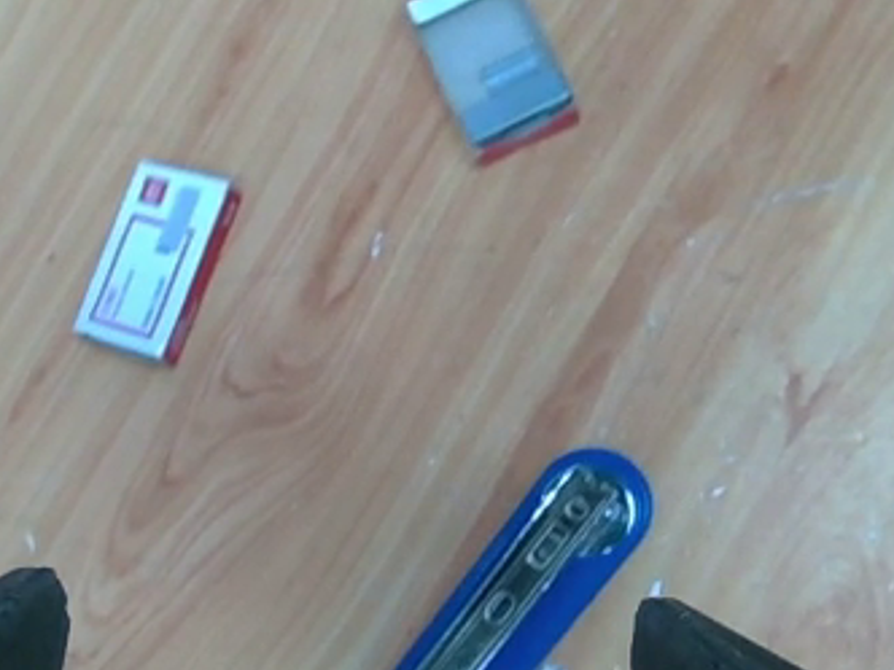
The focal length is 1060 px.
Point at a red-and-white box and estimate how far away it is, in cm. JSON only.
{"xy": [173, 216], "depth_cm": 38.2}
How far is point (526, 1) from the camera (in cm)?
36.9
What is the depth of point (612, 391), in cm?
34.3
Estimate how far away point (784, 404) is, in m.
0.329
